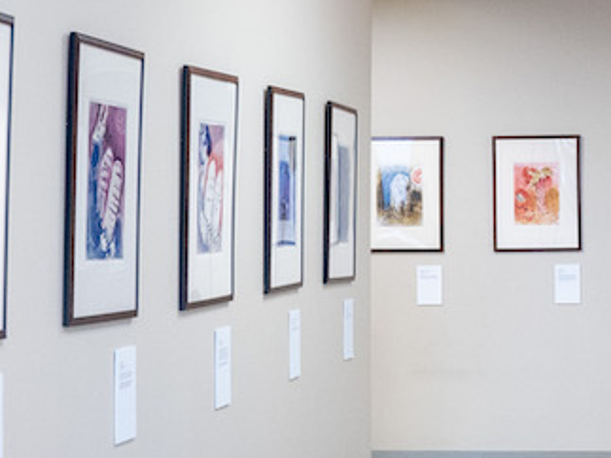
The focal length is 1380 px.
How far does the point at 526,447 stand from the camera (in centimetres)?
777

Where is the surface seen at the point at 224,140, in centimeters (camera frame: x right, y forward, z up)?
(-21, 406, 25)

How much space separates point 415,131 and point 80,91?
15.7 feet

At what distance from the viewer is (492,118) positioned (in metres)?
7.78

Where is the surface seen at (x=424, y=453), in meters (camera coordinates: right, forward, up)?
(0.69, 7.95, -1.28)

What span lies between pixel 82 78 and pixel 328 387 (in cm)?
207

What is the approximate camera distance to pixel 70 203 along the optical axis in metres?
3.27

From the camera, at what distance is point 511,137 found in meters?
7.75

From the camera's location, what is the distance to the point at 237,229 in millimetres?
4183

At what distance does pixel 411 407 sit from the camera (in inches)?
313

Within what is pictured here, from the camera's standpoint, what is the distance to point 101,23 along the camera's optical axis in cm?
340

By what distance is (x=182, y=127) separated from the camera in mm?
3814

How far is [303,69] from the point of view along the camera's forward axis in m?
4.77

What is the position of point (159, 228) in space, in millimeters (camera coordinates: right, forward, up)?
(-345, 3727, 2)

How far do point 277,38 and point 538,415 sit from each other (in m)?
3.91
